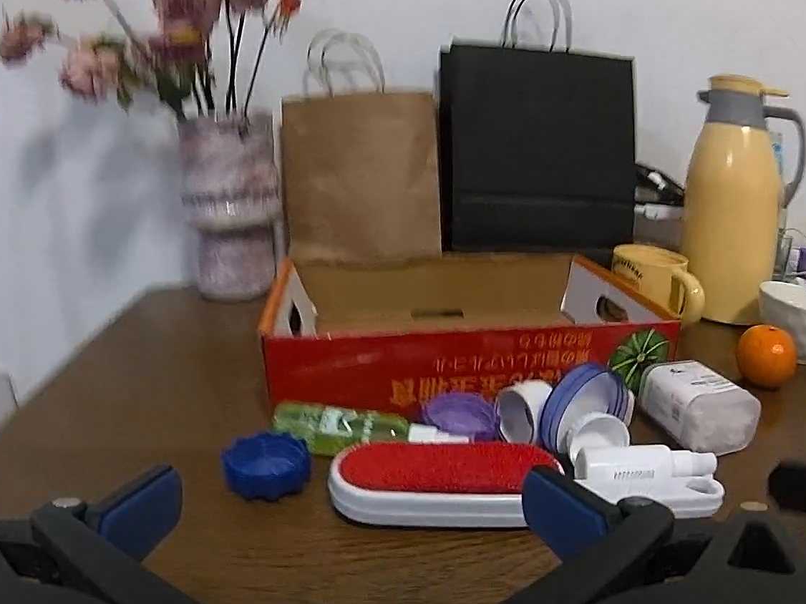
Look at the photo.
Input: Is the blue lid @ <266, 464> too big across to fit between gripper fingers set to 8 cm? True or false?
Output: False
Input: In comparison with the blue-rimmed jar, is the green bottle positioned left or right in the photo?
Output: Left
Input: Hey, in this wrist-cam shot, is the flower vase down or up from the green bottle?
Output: Up
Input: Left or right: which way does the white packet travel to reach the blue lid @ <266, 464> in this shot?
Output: Left
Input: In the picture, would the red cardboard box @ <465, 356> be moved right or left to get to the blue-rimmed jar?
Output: Right
